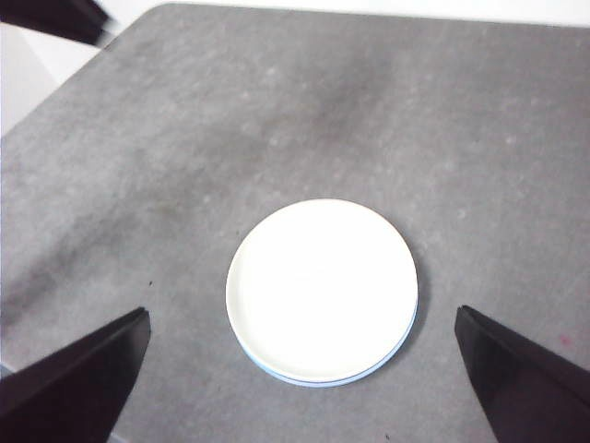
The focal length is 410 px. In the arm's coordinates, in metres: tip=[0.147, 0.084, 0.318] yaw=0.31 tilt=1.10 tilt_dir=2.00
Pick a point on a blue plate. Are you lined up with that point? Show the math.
Blue plate: pixel (391, 354)
Going straight down, the gripper lands: below the image
Error right in the image ≈ 0.021 m
Error up in the image ≈ 0.106 m
Image right, in the arm's axes = (cos(yaw), sin(yaw)) = (cos(0.31), sin(0.31)) = (0.952, 0.305)
Image up, in the arm's axes = (-sin(yaw), cos(yaw)) = (-0.305, 0.952)
Move = error right · image right + error up · image up = 0.021 · (0.952, 0.305) + 0.106 · (-0.305, 0.952) = (-0.012, 0.107) m
Goal = tip + move = (0.147, 0.084) + (-0.012, 0.107) = (0.135, 0.191) m
Length of the move = √((-0.012)² + 0.107²) = 0.108 m
Lined up (within 0.02 m)? 0.108 ≥ 0.02, so no
